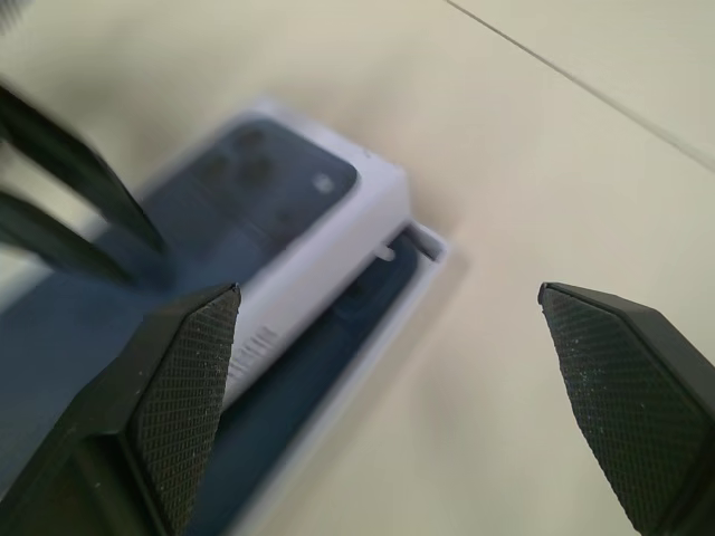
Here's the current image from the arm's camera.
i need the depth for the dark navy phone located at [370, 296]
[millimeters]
169
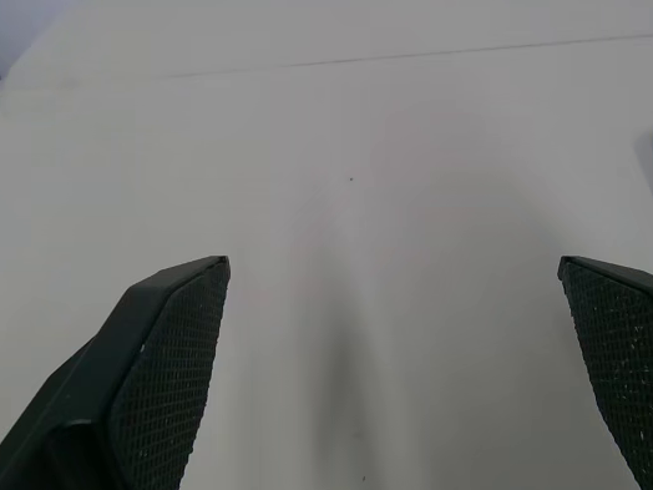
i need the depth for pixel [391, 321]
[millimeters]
161
